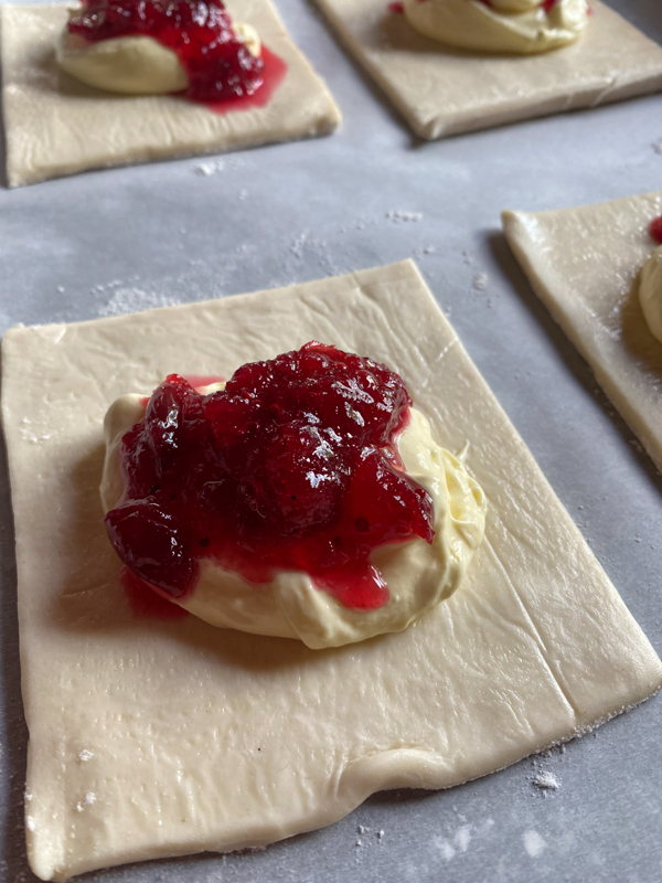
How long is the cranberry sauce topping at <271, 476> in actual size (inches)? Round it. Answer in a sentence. The estimated length of the cranberry sauce topping at <271, 476> is 2 inches.
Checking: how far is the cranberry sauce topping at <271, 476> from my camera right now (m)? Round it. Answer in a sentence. From the lens, the cranberry sauce topping at <271, 476> is about 0.15 meters away.
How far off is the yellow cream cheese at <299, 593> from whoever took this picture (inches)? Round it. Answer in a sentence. Seen from the camera, the yellow cream cheese at <299, 593> lies at a depth of 6 inches.
